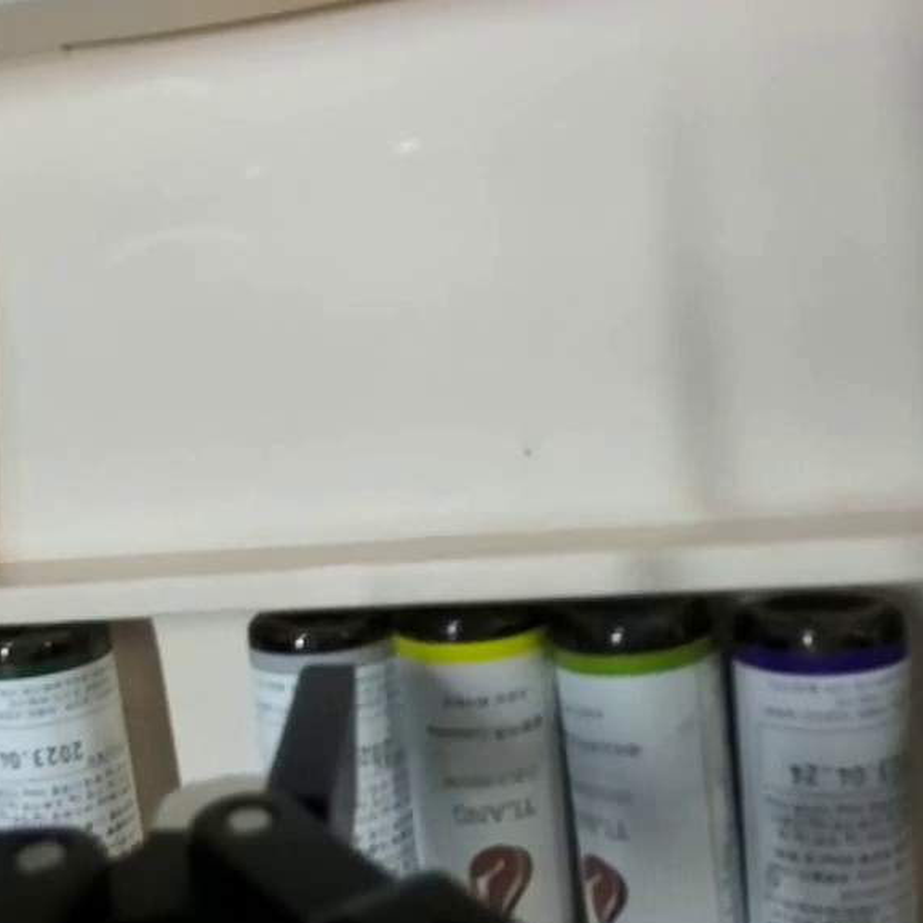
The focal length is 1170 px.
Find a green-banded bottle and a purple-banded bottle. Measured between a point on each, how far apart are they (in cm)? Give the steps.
Green-banded bottle: at (651, 786), depth ≈ 17.1 cm
Purple-banded bottle: at (823, 786), depth ≈ 16.5 cm
Gap in the image plane ≈ 2.3 cm
Depth gap = 17.1 − 16.5 = 0.6 cm
Distance = √(gap in the image plane² + depth gap²) = √(2.3² + 0.6²) = 2.4 cm
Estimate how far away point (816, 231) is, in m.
0.170
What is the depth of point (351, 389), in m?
0.193
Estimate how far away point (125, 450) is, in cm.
20.5
